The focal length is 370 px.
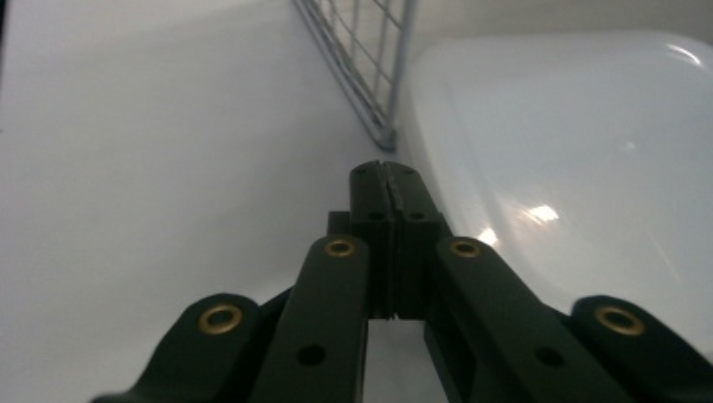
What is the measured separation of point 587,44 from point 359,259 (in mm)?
230

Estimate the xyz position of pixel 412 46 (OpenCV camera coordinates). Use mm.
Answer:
(37, -98, 230)

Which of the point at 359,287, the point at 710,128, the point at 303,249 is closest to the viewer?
the point at 359,287

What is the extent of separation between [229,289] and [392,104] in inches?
4.55

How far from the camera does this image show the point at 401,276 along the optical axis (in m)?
0.084

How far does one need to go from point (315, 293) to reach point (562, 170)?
0.158 m

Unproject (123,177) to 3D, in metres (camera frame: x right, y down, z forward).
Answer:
(-0.104, -0.011, 0.163)

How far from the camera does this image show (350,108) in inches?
7.76

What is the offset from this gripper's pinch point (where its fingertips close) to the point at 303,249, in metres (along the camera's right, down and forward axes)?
(-0.032, 0.013, 0.038)

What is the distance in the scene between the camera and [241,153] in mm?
175

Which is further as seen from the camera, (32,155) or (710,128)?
(710,128)

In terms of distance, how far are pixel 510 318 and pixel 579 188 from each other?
0.469ft

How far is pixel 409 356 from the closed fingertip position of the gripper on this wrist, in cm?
5.3

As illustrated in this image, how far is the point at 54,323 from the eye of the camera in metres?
0.127

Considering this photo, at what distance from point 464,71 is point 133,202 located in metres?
0.177

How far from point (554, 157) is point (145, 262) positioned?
190 millimetres

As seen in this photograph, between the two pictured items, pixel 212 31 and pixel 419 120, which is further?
pixel 212 31

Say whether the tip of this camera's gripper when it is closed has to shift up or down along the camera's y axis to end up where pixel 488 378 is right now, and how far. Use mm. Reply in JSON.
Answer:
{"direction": "down", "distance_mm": 20}

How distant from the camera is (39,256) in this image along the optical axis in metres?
0.140

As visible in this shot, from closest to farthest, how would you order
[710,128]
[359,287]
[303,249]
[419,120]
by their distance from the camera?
[359,287] < [303,249] < [419,120] < [710,128]

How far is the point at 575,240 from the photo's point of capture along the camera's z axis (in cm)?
15.9

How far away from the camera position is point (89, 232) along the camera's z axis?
5.77 inches

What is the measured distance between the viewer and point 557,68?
20.7 cm

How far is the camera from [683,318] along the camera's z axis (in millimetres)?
143

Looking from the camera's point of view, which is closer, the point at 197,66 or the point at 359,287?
the point at 359,287

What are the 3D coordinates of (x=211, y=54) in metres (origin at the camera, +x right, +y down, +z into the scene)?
(-0.084, -0.086, 0.213)

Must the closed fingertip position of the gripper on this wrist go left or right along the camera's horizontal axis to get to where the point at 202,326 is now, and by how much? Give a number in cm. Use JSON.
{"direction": "left", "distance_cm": 3.5}
